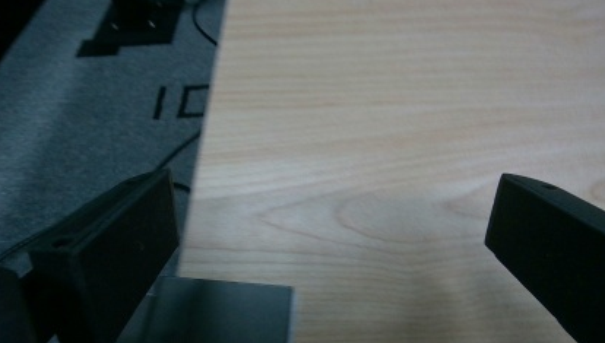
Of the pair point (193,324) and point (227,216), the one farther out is point (227,216).
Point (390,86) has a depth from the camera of 158 millimetres.
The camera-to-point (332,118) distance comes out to 149 millimetres.
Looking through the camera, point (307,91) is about 159 millimetres away.
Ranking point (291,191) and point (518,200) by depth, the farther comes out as point (291,191).
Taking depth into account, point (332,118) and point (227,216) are 65 millimetres apart.
